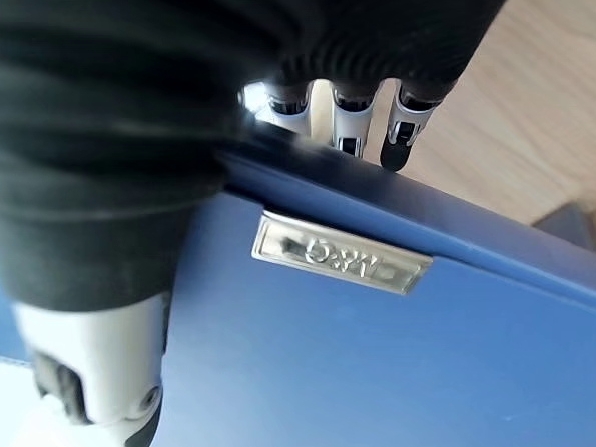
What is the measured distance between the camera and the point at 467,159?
0.504 m

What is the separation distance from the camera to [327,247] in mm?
92

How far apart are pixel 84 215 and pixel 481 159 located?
550 mm

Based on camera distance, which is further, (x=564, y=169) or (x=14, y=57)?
(x=564, y=169)

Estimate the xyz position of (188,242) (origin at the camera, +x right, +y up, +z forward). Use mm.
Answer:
(-30, -5, 87)

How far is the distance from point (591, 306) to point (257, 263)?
10.8cm

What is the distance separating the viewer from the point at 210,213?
81 mm

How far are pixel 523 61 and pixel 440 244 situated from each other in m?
0.447

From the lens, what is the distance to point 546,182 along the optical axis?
478mm

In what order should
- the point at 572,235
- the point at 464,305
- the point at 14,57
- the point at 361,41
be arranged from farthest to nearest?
the point at 572,235 → the point at 464,305 → the point at 361,41 → the point at 14,57

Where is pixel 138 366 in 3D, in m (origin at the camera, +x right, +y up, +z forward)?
(-0.043, -0.039, 0.082)

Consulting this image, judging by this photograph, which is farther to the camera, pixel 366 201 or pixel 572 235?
pixel 572 235

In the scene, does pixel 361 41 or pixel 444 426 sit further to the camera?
pixel 444 426

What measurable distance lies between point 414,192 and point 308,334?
6.3 centimetres

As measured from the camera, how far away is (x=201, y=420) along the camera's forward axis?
0.505 ft

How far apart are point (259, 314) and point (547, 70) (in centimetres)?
48.8

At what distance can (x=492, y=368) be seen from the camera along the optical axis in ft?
0.413

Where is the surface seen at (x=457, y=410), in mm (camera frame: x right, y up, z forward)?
(74, -87, 144)

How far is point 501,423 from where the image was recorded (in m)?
0.149

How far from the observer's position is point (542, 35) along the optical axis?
39.3 centimetres

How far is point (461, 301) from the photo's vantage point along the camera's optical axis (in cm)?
10.8

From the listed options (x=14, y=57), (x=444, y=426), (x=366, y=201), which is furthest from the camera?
(x=444, y=426)

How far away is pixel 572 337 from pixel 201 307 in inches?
5.21
